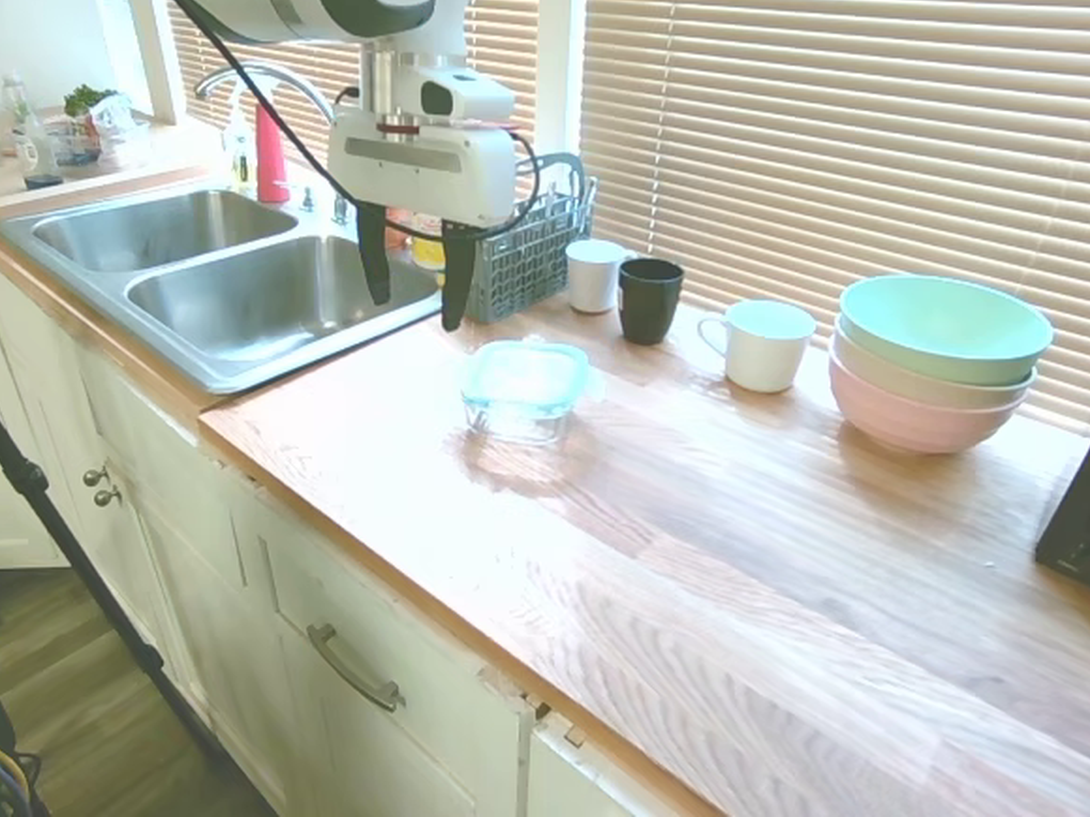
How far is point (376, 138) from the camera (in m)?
0.628
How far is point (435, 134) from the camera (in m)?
0.567
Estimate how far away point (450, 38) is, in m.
0.564
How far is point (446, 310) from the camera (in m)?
0.636
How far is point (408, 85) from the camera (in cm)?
55.7
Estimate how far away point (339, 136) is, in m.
0.656
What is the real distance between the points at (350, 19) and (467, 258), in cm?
20.9
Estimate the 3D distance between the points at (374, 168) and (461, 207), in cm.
10.6
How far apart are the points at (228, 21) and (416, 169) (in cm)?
17.2
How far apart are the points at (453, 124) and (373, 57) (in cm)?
8.5
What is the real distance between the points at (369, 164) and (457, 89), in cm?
13.0
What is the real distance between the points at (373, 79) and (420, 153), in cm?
6.6
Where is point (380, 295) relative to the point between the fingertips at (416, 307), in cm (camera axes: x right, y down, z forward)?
-3.5, -1.2, 1.6
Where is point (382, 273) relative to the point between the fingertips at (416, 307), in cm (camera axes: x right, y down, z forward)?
-3.3, -3.3, 1.0
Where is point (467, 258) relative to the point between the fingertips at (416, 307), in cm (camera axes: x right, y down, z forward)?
4.9, -3.7, -5.2
